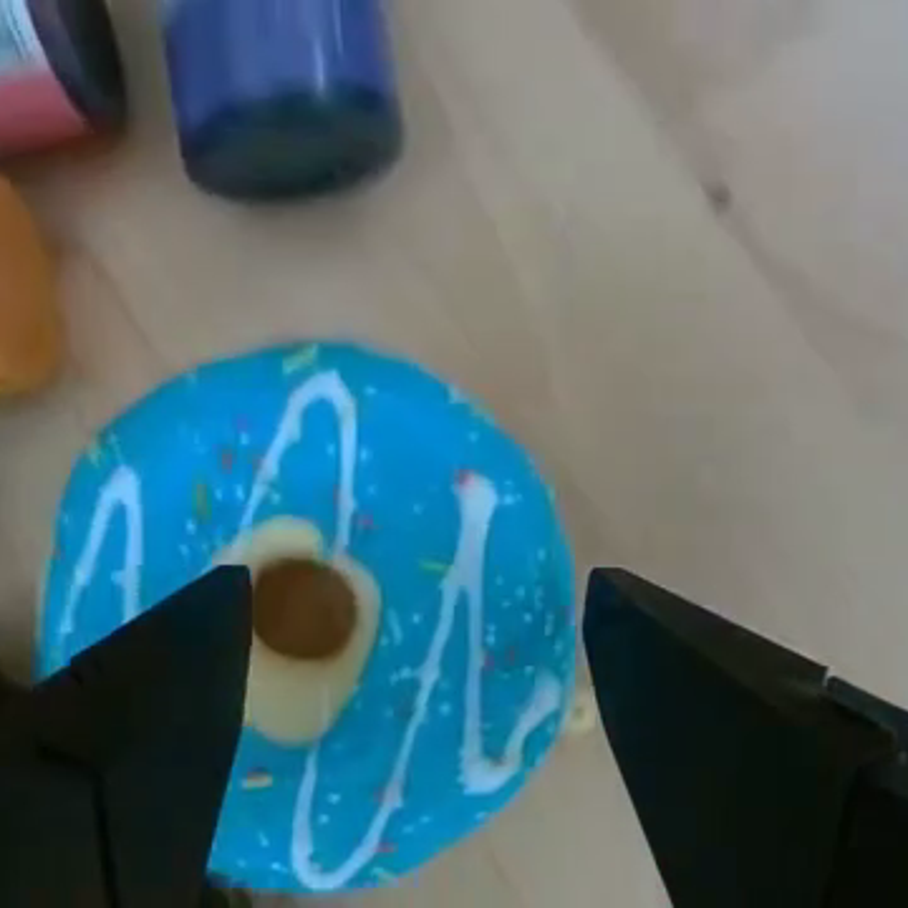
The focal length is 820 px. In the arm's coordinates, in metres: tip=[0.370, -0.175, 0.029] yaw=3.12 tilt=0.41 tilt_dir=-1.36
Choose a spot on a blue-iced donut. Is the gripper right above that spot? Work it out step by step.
Blue-iced donut: at (311, 619)
Going straight down, the gripper lands at: (416, 599)
Gap right in the picture ≈ -0.015 m
Gap up in the picture ≈ -0.003 m
Picture right, in the arm's axes = (cos(yaw), sin(yaw)) = (cos(3.12), sin(3.12)) = (-1.000, 0.022)
Picture up, in the arm's axes = (-sin(yaw), cos(yaw)) = (-0.022, -1.000)
Move = gap right × picture right + gap up × picture up = -0.015 × (-1.000, 0.022) + (-0.003) × (-0.022, -1.000) = (0.015, 0.003) m
Goal = tip + move = (0.370, -0.175) + (0.015, 0.003) = (0.385, -0.172) m
Distance to move = √(0.015² + 0.003²) = 0.015 m
Lined up (within 0.02 m)? 0.015 < 0.02, so yes
